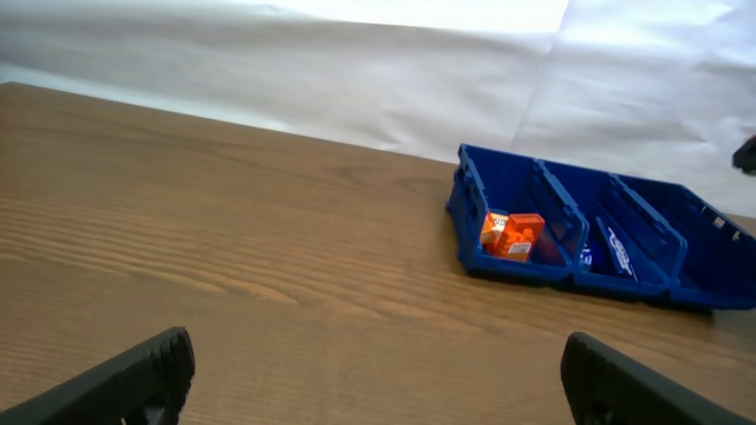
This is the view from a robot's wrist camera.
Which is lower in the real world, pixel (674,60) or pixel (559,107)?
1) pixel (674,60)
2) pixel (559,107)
2)

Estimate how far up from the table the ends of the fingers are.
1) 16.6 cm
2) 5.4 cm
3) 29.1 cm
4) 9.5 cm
1)

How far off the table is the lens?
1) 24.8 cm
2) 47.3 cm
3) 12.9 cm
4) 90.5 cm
1)

